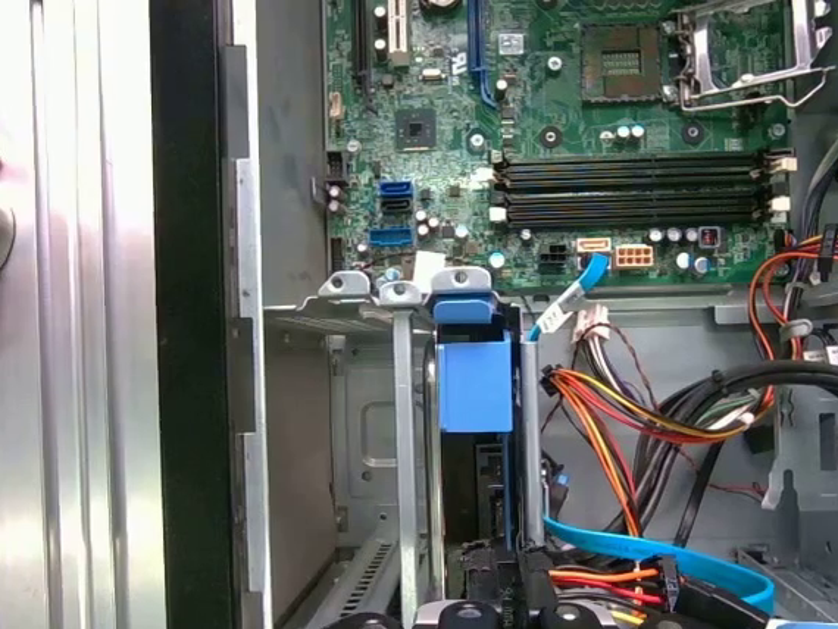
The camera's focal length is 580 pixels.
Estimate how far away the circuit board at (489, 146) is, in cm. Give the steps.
Actual size: about 24.3 cm
Opposite edges: (328, 146), (787, 146)
Size in pixels = 787 - 328 = 459 px
Depth = focal length * actual size / size in pixels = 580 * 24.3 / 459 = 30.7 cm
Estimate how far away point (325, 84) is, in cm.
31.3
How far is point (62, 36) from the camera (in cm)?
33.5
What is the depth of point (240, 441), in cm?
16.0
